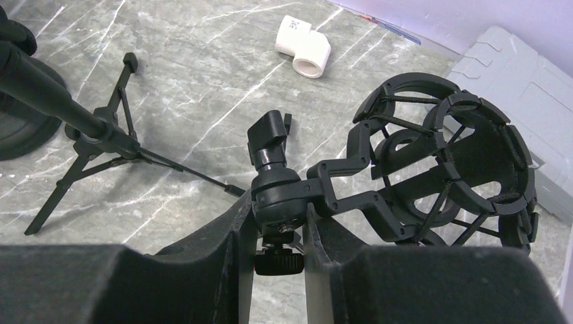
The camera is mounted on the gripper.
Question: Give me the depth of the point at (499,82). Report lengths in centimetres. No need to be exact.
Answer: 29 centimetres

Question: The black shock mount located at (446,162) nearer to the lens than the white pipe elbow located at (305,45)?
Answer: Yes

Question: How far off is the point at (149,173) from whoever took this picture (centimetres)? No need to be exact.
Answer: 28 centimetres

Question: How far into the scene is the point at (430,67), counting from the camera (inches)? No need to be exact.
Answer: 14 inches

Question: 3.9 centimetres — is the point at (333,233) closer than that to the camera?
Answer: No

